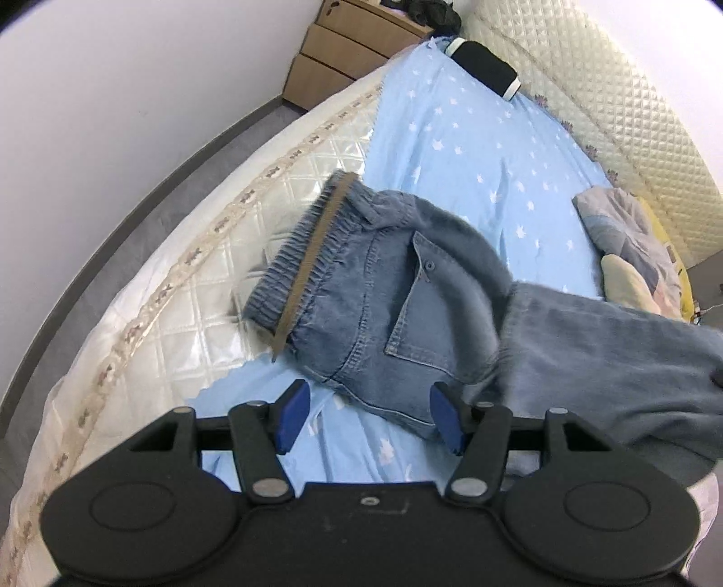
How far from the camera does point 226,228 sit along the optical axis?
0.366m

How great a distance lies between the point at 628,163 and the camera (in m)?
1.095

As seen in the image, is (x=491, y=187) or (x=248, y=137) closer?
(x=491, y=187)

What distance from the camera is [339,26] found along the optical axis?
35.87 inches

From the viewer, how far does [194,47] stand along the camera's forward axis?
552 mm

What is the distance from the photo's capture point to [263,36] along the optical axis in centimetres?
75.8

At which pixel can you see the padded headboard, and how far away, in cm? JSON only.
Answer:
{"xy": [609, 90], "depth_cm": 91.2}

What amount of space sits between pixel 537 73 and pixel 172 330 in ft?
4.973

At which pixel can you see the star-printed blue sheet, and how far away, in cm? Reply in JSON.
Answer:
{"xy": [475, 149], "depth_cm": 67.8}

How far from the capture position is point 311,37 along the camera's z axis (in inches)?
37.97

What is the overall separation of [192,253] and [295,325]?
0.511 feet

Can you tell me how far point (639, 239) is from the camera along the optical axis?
88.6 cm

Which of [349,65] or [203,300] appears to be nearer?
[203,300]

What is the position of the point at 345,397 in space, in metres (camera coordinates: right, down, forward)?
(-0.027, 0.096, 0.352)

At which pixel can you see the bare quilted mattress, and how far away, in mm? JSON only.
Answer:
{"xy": [180, 280], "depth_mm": 320}

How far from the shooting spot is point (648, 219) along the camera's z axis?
0.977 metres

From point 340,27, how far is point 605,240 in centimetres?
114.3

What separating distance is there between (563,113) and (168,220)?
1578mm

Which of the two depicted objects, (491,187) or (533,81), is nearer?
(491,187)

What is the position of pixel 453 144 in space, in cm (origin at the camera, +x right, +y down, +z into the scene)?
(17.4, -34.7, 64.3)
